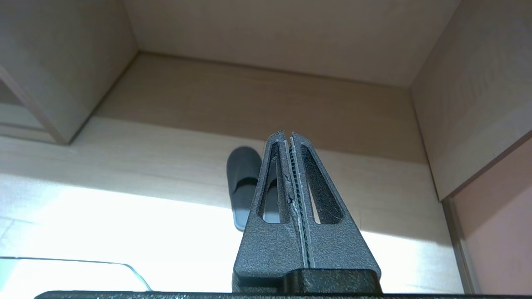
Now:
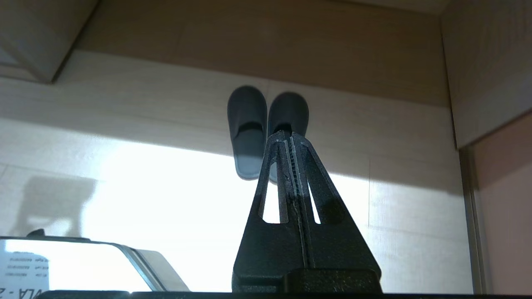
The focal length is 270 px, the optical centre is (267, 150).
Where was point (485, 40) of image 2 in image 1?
[447, 106]
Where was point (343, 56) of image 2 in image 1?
[329, 121]
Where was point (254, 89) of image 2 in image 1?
[251, 149]
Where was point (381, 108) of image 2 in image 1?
[366, 165]
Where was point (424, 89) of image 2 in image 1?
[404, 148]
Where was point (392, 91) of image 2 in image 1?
[375, 150]
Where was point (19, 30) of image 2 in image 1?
[51, 100]
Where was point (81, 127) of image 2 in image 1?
[90, 183]
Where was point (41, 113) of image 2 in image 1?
[54, 171]
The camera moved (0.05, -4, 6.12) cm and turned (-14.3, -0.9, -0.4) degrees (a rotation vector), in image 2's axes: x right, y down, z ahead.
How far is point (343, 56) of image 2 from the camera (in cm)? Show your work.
In image 1: (329, 121)
Lens distortion: small
Without the rotation = (329, 121) rotated by (14.3, 0.9, 0.4) degrees = (338, 50)
Disparity in y = 50 - 56 = -6 px, too small to triangulate
Depth by eye ~ 85.0 cm
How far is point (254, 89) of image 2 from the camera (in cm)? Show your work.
In image 1: (251, 149)
Lens distortion: small
Without the rotation = (251, 149) rotated by (14.3, 0.9, 0.4) degrees = (255, 80)
Disparity in y = 80 - 89 = -9 px, too small to triangulate
Depth by eye ~ 75.9 cm
